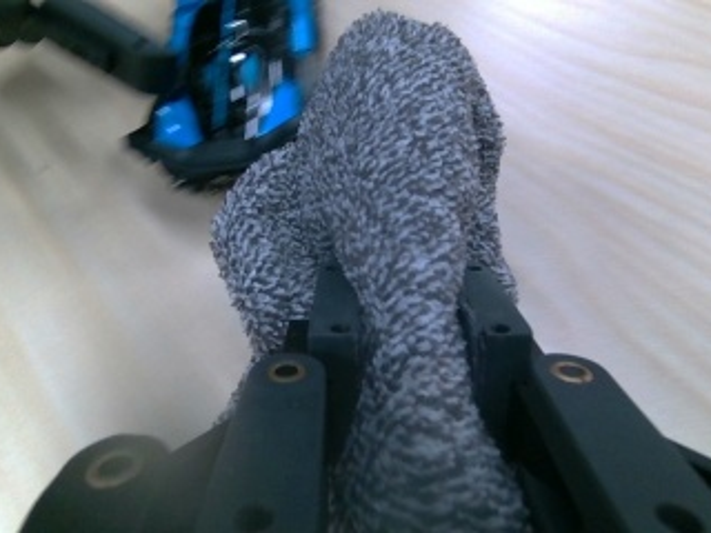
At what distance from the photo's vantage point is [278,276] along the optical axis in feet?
0.323

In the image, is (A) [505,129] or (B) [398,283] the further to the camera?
(A) [505,129]

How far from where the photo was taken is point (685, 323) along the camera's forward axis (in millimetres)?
145

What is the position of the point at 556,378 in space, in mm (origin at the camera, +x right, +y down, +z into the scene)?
(28, 16, 67)

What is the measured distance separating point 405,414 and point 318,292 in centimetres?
2.7

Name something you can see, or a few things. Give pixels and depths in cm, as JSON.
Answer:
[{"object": "cloth", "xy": [398, 223], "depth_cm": 7.8}, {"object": "car", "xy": [225, 76], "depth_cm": 17.7}]

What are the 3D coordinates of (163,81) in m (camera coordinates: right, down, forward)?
(-0.069, -0.066, 0.172)

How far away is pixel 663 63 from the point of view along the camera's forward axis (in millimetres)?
195

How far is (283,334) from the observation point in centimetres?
9.4

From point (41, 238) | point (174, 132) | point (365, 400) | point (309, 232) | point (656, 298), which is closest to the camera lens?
point (365, 400)

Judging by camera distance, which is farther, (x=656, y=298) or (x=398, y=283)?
(x=656, y=298)

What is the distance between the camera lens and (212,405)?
0.495 feet

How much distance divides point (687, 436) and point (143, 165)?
0.703 feet

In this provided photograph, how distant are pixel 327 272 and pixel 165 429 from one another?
0.307 ft

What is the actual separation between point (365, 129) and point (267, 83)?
0.341ft

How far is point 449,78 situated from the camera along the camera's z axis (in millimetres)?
84

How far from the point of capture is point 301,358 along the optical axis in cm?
7.1

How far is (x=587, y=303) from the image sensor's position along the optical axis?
151mm
